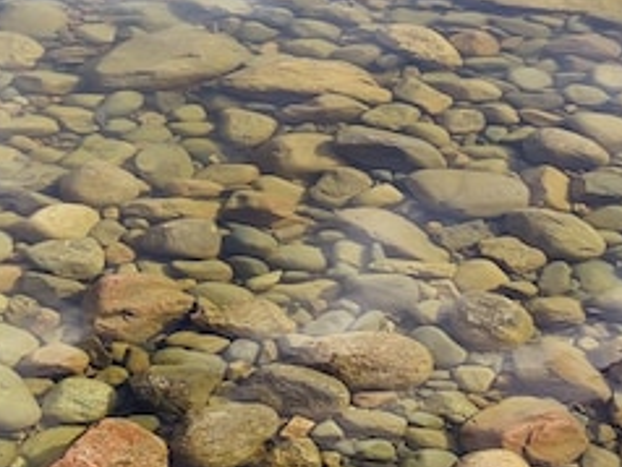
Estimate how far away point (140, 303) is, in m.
3.62
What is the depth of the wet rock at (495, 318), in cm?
355.9
